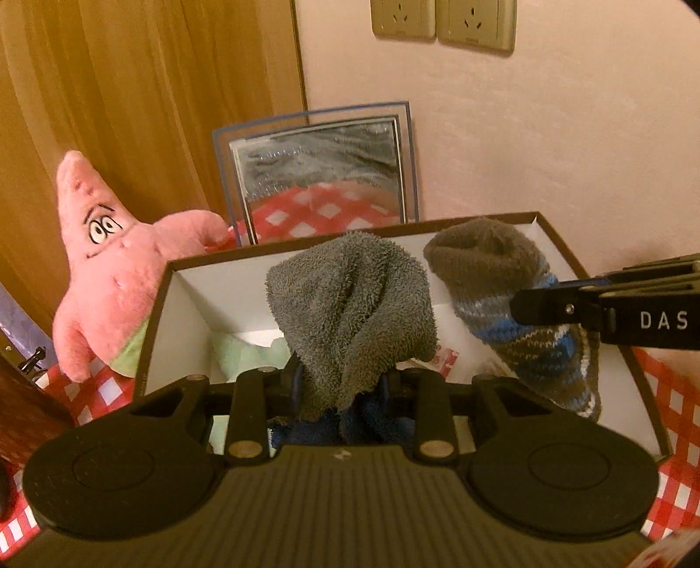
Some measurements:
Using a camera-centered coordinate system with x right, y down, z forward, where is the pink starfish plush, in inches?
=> (-7.9, -0.8, 9.5)
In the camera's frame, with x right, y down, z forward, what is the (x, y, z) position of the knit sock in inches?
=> (2.8, -0.3, 6.0)
